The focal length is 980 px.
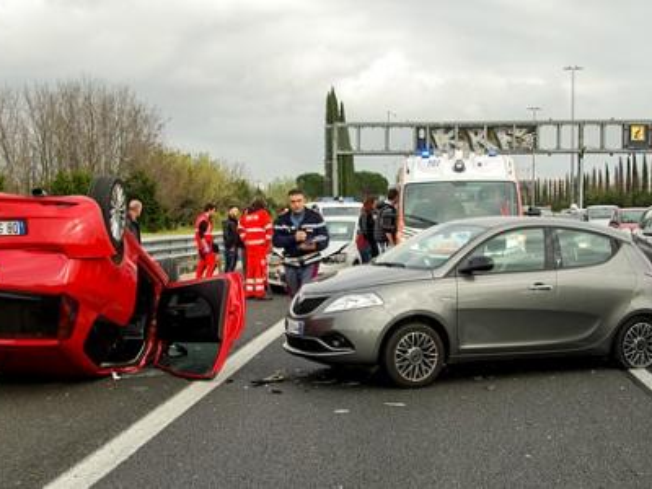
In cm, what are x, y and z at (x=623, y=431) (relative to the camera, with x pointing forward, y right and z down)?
(637, 195, 122)

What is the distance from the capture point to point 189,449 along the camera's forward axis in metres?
5.93

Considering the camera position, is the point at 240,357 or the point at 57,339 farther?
the point at 240,357

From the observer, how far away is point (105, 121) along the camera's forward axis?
45.1 metres

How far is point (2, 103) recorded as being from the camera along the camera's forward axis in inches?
1722

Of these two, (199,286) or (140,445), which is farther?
(199,286)

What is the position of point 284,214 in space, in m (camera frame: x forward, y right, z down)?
(12.71, -0.54, -0.39)

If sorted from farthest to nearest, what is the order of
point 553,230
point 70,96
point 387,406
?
point 70,96
point 553,230
point 387,406

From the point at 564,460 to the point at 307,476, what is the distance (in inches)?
59.4

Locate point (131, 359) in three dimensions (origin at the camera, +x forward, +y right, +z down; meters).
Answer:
(9.02, -1.79, 1.06)

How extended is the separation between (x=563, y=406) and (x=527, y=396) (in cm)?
45

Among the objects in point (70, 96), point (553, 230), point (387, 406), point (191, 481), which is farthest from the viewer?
point (70, 96)

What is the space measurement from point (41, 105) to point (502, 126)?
23.6 meters

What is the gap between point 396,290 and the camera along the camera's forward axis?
794cm

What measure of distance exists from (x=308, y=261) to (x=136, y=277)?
4344 millimetres

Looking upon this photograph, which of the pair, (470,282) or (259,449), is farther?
(470,282)

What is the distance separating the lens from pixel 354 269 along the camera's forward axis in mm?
8748

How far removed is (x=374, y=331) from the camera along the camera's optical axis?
7.83m

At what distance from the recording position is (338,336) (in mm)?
7925

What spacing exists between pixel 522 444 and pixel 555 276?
9.10 ft

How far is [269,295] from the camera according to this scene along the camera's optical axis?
17.3 metres

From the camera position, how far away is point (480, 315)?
8.17m

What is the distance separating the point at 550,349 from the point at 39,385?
14.3 feet
